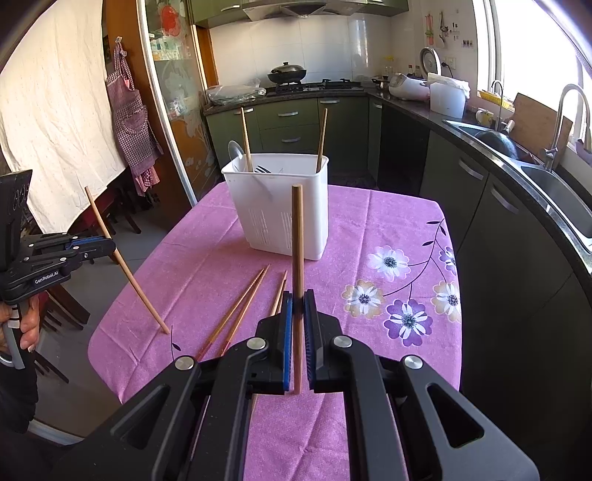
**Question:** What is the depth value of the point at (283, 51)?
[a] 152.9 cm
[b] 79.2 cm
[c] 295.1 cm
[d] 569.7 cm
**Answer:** a

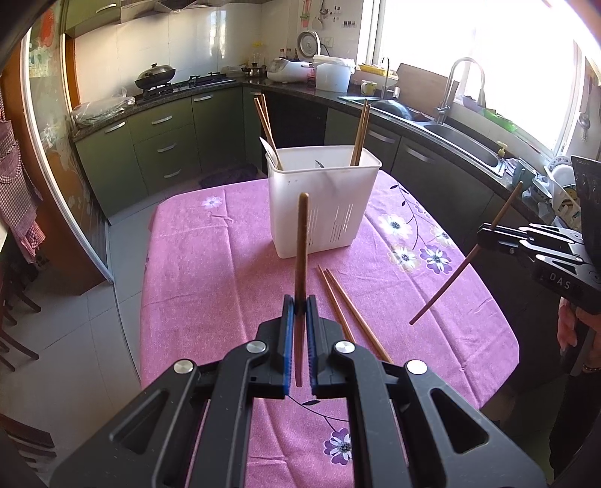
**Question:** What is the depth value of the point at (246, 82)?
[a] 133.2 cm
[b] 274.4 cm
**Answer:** a

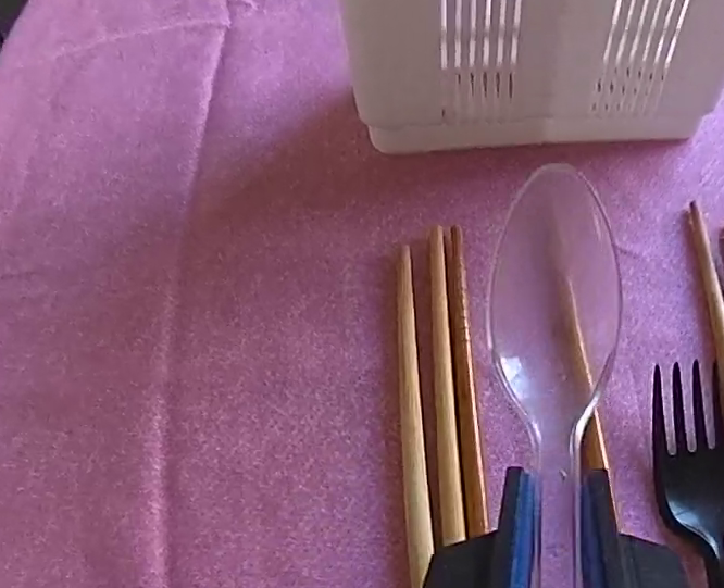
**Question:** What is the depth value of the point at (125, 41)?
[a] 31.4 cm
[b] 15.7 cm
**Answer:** a

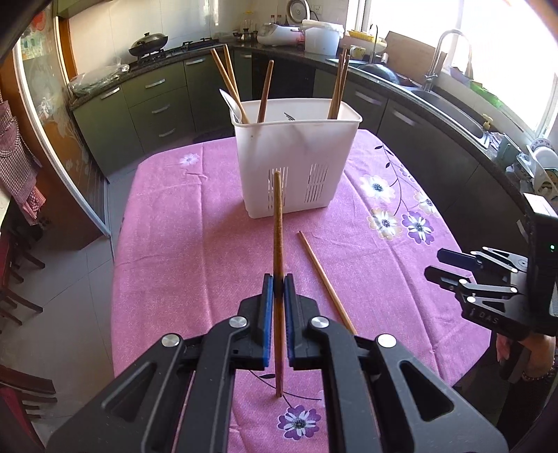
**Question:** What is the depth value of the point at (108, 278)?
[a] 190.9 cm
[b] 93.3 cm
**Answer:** b

